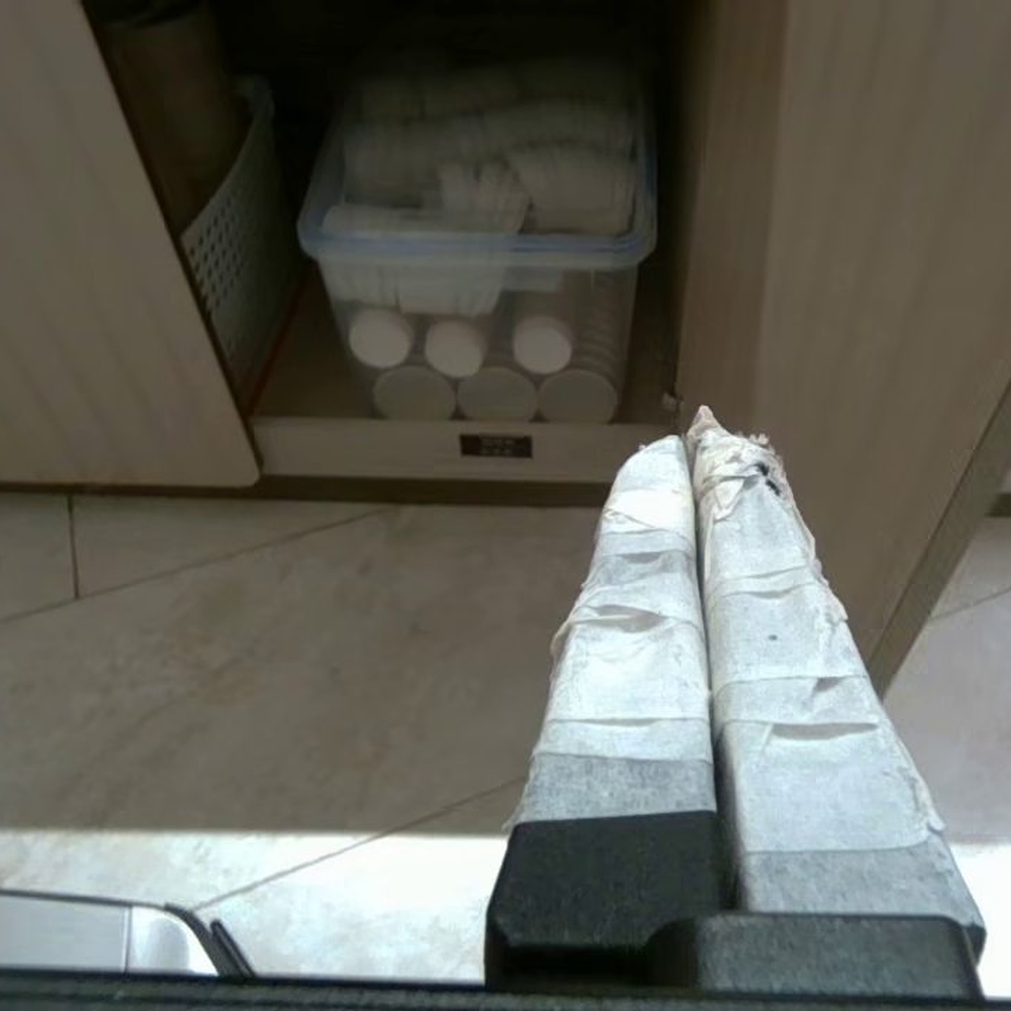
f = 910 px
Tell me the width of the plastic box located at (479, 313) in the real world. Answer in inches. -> 11.7in
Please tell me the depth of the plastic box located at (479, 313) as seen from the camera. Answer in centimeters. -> 82.7cm
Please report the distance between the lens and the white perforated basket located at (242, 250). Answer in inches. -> 35.5in
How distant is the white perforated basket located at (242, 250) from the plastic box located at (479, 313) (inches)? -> 10.8in
